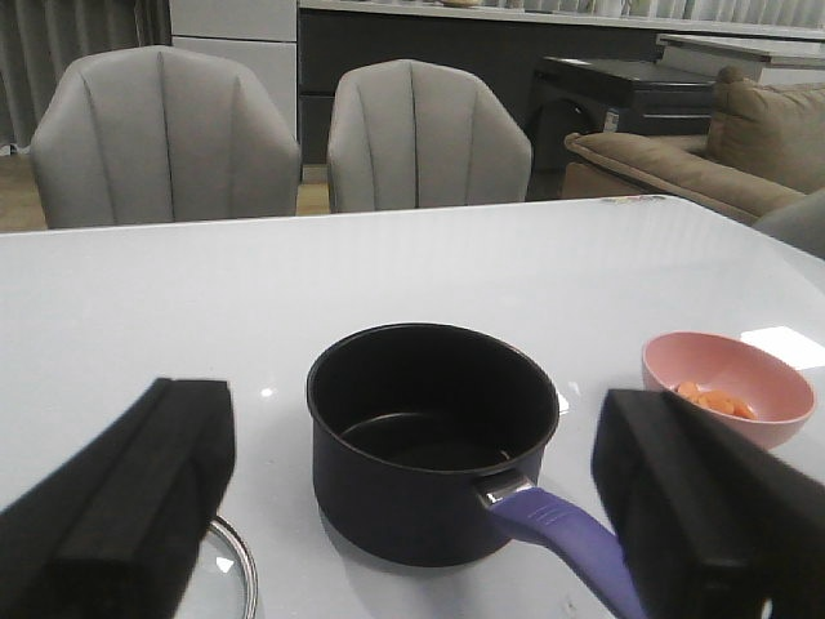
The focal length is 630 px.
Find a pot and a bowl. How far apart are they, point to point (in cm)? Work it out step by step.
Pot: pixel (436, 418), depth ≈ 52.0 cm
Bowl: pixel (717, 361), depth ≈ 57.6 cm
Difference in the image plane ≈ 25.9 cm
Depth difference = 57.6 - 52.0 = 5.6 cm
Total distance = √(difference in the image plane² + depth difference²) = √(25.9² + 5.6²) = 26.5 cm
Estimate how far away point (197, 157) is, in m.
1.286
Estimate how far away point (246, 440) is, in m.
0.487
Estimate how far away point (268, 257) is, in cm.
80.4
